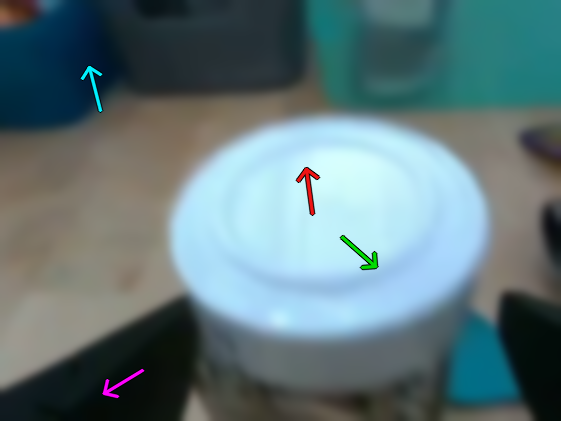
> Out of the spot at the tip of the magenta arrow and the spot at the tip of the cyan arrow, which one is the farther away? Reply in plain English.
Depth comparison of the spot at the tip of the magenta arrow and the spot at the tip of the cyan arrow: the farther is the spot at the tip of the cyan arrow.
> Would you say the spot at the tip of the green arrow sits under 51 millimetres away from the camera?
No
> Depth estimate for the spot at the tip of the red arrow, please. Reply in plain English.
In this image, the depth of the spot at the tip of the red arrow is roughly 93 millimetres.
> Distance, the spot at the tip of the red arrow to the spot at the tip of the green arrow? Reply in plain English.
Taking depth into account, the spot at the tip of the red arrow and the spot at the tip of the green arrow are 26 millimetres apart.
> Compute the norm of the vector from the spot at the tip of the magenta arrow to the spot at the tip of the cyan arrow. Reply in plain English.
The distance separating the spot at the tip of the magenta arrow and the spot at the tip of the cyan arrow is roughly 291 millimetres.
